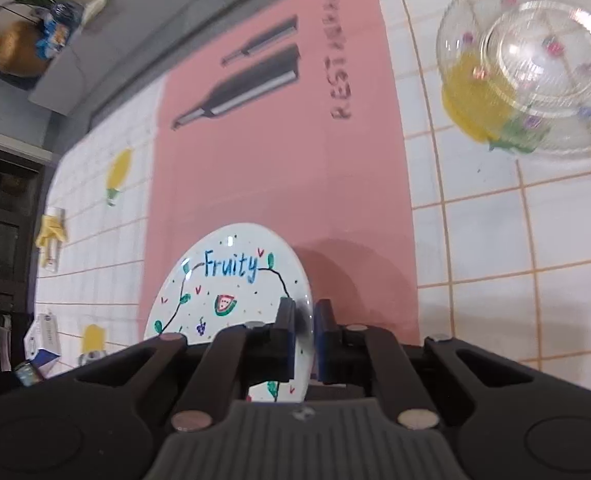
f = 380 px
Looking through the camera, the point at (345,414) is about 0.06 m away.
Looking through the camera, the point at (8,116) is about 1.83 m away.
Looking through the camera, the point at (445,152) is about 0.22 m away.
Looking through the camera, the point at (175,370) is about 0.08 m away.
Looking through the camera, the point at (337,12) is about 0.29 m away.
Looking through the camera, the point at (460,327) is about 0.20 m away.
